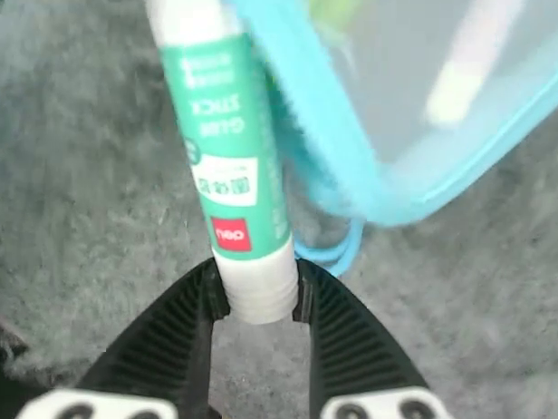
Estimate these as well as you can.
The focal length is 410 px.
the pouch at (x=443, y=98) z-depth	16.8 centimeters
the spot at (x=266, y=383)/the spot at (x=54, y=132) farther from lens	The spot at (x=266, y=383)
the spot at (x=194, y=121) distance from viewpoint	9.6 centimeters
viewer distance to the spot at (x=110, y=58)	16.7 centimeters
